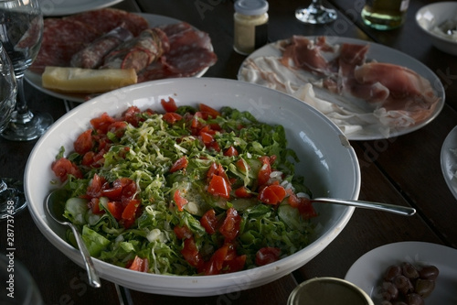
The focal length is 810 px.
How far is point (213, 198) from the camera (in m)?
0.840
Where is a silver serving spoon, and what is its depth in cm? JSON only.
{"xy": [368, 205], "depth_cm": 80.2}
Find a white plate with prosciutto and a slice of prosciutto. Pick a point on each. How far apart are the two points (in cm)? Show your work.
White plate with prosciutto: pixel (351, 83), depth: about 110.4 cm
Slice of prosciutto: pixel (399, 88), depth: about 108.2 cm
Offset across the image: about 6.2 cm
Depth offset = 110.4 - 108.2 = 2.2 cm
Distance = sqrt(offset across the image^2 + depth offset^2) = sqrt(6.2^2 + 2.2^2) = 6.6 cm
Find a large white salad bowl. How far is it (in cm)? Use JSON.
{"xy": [258, 100], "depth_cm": 97.6}
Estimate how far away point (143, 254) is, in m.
0.788
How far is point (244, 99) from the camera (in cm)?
98.2
